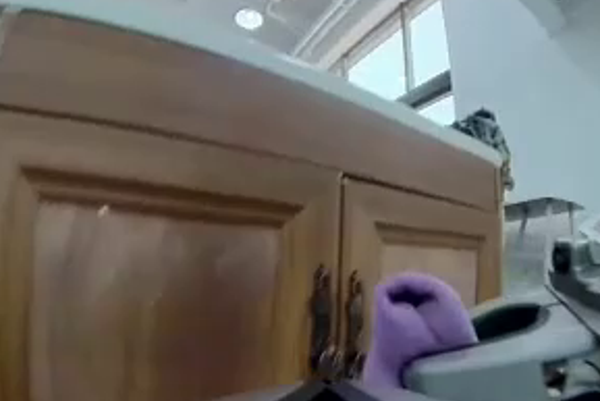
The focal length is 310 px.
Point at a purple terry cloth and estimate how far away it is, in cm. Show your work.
Pixel: (422, 318)
Edge pixels: (369, 346), (457, 295)
Span in pixels = √((457 - 369)² + (346 - 295)²) = 102 px
Real span ≈ 5.7 cm
Distance = focal length · real span / span in pixels = 310 · 5.7 / 102 = 17.3 cm
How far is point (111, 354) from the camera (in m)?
0.174
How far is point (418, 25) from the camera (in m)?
4.128
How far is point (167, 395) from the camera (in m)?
0.190
